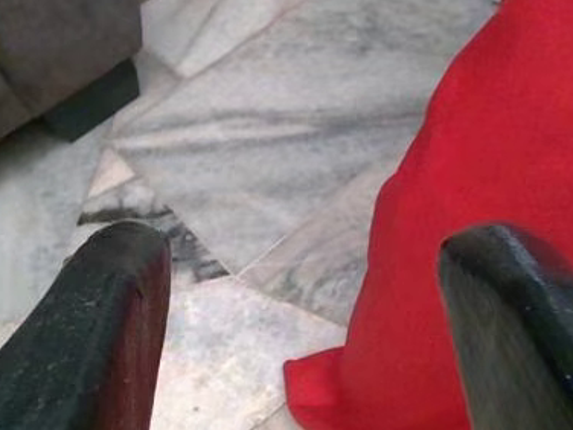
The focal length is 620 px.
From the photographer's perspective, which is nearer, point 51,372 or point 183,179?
point 51,372

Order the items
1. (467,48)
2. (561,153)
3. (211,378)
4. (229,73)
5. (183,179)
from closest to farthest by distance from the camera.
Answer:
1. (561,153)
2. (467,48)
3. (211,378)
4. (183,179)
5. (229,73)

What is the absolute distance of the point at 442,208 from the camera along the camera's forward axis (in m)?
0.36

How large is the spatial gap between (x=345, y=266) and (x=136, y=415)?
1.948 feet

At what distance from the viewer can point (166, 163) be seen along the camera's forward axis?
0.78m

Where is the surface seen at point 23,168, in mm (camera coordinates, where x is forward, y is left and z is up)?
(807, 350, 62)

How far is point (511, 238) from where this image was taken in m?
0.09

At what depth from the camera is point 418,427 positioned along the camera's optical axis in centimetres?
41.5

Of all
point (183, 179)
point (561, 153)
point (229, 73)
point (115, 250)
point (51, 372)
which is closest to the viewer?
point (51, 372)

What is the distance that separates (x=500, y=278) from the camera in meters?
0.08

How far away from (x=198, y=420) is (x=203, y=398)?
0.068 feet

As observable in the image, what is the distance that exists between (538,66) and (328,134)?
46.5 centimetres

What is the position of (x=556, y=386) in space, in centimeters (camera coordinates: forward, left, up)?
(6.5, -2.8, -1.8)

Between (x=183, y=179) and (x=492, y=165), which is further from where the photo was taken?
(x=183, y=179)

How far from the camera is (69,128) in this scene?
798 mm

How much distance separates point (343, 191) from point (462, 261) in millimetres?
619

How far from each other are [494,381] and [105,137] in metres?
0.79

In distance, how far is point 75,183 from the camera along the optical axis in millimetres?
782

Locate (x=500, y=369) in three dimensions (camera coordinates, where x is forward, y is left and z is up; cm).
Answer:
(8.1, -2.7, -2.0)

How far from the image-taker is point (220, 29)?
890 millimetres

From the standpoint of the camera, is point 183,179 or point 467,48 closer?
point 467,48

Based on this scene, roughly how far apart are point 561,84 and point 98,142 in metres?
0.64

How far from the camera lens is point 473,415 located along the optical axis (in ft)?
0.30
